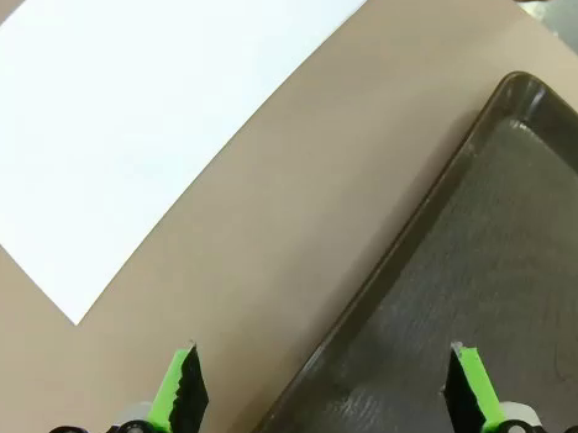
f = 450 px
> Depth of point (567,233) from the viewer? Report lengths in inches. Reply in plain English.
I'd say 10.5 inches.
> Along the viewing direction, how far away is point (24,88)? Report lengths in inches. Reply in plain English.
10.3 inches.
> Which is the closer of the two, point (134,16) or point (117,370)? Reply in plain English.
Point (117,370), I think.
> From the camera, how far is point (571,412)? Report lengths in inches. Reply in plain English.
That's 9.5 inches.
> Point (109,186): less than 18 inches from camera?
Yes
